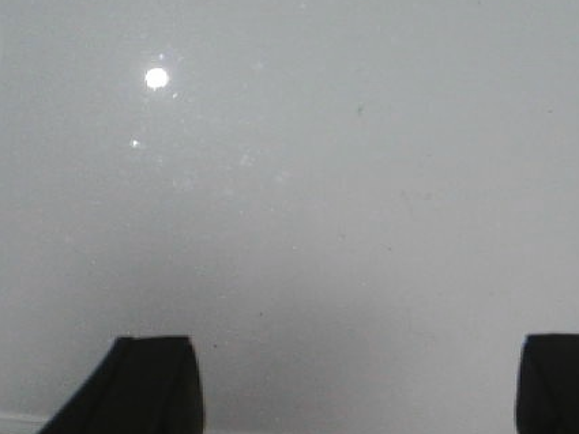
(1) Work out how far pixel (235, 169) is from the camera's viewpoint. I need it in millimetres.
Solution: 356 mm
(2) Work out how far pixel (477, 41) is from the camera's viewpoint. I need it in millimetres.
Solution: 385 mm
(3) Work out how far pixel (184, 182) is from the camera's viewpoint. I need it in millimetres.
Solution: 353 mm
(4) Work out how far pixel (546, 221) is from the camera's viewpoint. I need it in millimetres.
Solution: 346 mm
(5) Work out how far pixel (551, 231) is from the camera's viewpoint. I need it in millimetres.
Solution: 344 mm
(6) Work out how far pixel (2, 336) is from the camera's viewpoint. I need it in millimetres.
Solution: 326 mm
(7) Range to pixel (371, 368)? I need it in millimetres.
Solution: 320 mm
